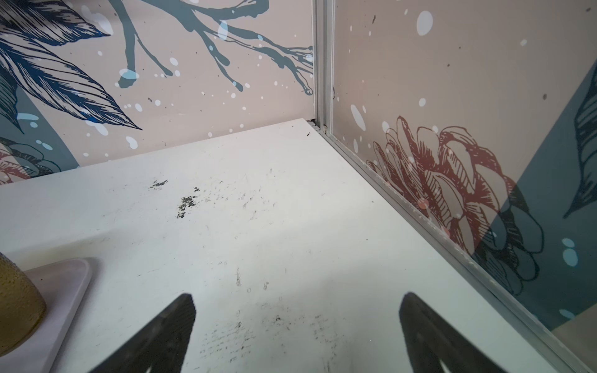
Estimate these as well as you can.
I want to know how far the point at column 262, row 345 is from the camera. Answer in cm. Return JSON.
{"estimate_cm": 18.3}
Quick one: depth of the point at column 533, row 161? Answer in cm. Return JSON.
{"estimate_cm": 18.9}
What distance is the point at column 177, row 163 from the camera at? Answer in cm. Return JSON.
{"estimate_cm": 42.7}
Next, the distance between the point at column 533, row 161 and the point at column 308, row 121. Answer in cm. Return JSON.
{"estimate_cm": 46.1}
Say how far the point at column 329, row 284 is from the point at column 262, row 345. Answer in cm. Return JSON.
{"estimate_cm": 8.0}
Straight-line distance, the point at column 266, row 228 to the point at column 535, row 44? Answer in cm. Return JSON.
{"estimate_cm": 30.4}
